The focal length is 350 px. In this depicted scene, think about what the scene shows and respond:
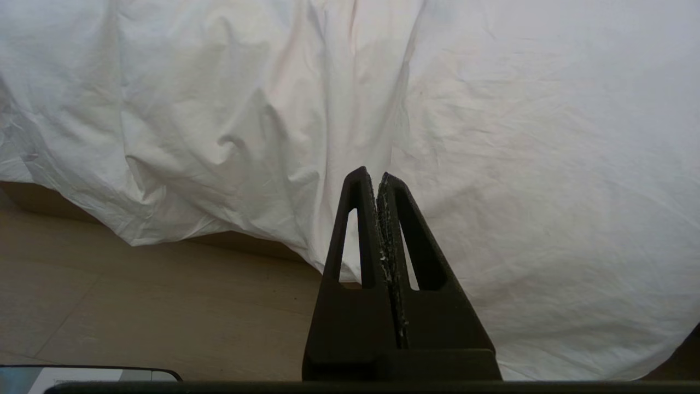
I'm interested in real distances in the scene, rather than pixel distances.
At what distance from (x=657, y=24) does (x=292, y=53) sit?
0.37m

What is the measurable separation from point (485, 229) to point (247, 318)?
60.1 centimetres

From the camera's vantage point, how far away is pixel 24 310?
2.487ft

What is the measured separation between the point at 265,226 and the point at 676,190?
18.21 inches

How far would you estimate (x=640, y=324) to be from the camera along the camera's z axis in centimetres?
36.1

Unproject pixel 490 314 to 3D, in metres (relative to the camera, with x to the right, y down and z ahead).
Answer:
(0.157, 0.132, 0.396)

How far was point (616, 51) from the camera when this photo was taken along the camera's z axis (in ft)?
1.08

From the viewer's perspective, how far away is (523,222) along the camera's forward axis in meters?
0.34

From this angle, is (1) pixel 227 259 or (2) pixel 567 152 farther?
(1) pixel 227 259

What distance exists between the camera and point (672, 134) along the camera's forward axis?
32.3 centimetres

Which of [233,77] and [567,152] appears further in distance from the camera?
[233,77]

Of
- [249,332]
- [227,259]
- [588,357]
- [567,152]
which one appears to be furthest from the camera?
[227,259]

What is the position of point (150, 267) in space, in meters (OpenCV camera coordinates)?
(-0.488, 0.167, 0.848)

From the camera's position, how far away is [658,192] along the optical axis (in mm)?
323

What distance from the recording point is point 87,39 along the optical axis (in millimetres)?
420

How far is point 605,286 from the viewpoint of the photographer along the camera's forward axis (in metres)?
0.34

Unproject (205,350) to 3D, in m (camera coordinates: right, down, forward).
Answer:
(-0.300, 0.312, 0.719)

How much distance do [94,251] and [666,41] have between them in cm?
111.6

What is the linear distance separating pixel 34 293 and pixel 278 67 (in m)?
0.82

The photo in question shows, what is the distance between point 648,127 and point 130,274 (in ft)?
3.21

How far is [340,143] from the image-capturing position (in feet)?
1.34

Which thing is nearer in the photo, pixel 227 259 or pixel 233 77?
pixel 233 77

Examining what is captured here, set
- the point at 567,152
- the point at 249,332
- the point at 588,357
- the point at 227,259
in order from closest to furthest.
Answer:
the point at 567,152
the point at 588,357
the point at 249,332
the point at 227,259
